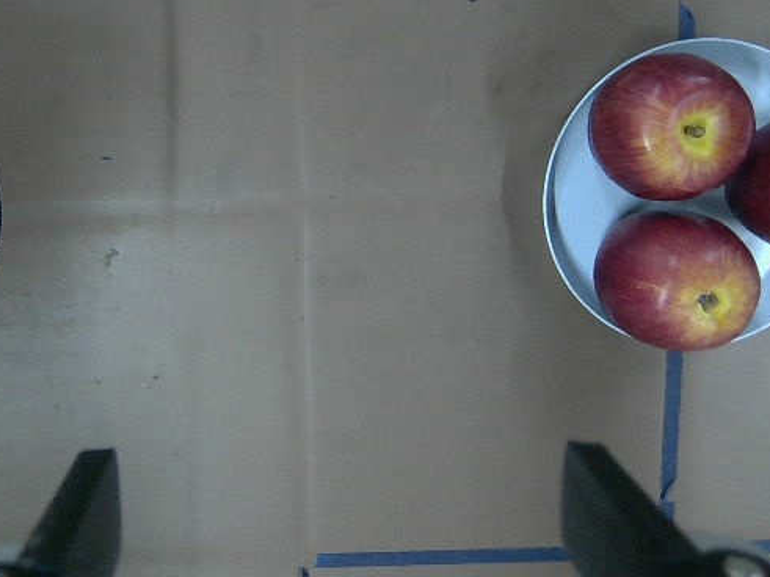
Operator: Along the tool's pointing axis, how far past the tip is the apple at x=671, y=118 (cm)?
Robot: 22.0
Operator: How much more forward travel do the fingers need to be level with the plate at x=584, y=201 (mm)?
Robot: 283
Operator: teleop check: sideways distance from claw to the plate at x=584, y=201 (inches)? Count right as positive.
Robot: +6.6
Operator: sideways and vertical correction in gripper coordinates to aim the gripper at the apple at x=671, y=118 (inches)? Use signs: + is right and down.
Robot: [+7.2, -3.1]
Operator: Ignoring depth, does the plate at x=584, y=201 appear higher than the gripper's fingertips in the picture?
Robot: yes
